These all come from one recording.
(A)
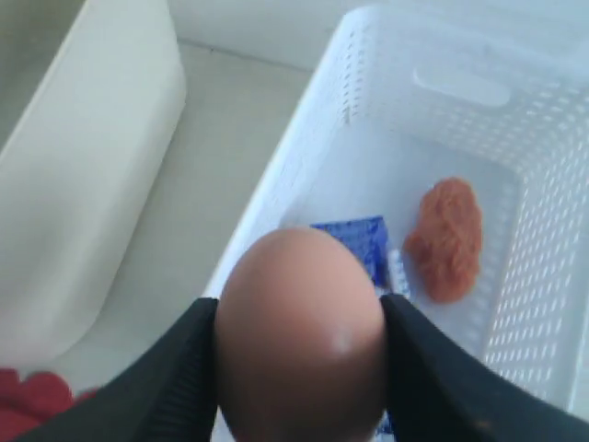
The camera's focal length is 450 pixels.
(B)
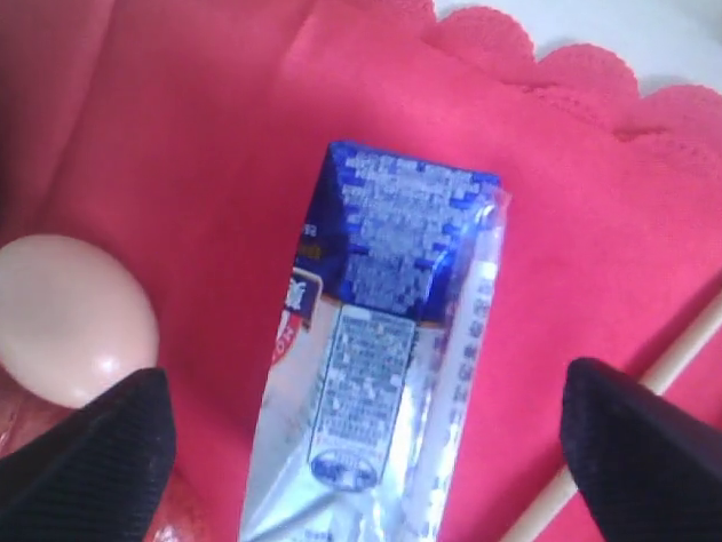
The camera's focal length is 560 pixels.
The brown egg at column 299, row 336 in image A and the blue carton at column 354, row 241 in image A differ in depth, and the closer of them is the brown egg.
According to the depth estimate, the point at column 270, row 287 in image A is 95mm from the camera.
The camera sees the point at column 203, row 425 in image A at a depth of 99mm.
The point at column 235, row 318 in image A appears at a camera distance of 97mm.
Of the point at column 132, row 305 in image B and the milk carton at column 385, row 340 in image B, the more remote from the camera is the point at column 132, row 305 in image B.
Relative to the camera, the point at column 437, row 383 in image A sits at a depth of 76mm.
